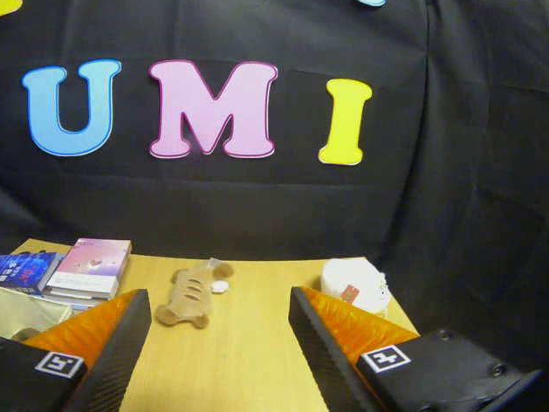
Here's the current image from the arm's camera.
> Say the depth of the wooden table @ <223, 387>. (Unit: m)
Maybe 0.402 metres.
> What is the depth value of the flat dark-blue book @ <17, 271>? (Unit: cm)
I'd estimate 50.9 centimetres.
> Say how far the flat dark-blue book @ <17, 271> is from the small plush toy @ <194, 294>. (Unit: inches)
approx 19.4 inches
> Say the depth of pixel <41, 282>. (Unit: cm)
Depth: 49.0 centimetres.
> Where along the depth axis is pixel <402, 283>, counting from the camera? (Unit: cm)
Roughly 106.7 centimetres.
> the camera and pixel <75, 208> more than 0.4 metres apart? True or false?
true
